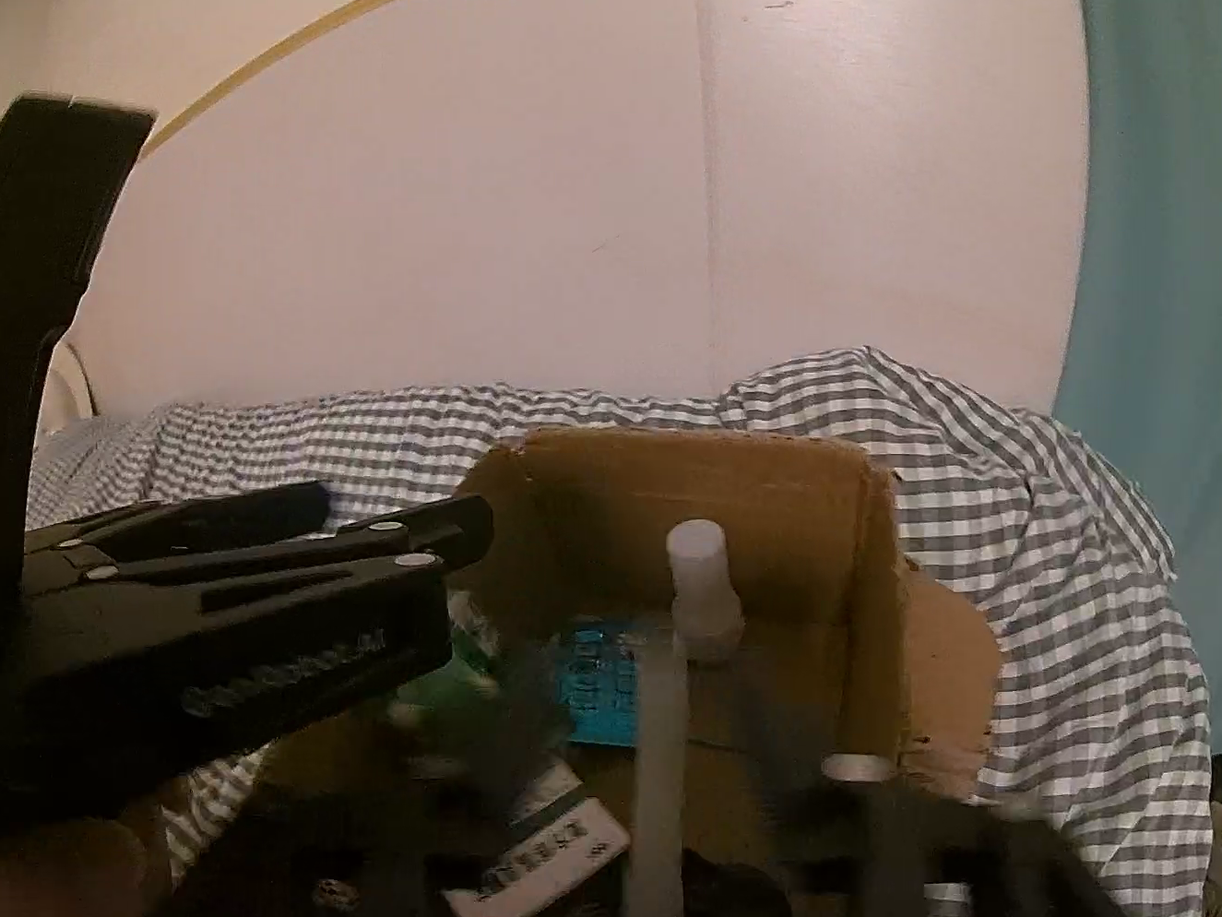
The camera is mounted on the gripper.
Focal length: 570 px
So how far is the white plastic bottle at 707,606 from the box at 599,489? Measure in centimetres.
9 centimetres
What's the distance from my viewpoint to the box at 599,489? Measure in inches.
13 inches
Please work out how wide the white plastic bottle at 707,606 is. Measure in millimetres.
33 millimetres
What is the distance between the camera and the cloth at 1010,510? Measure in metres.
0.31 metres
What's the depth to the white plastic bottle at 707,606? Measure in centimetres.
32 centimetres
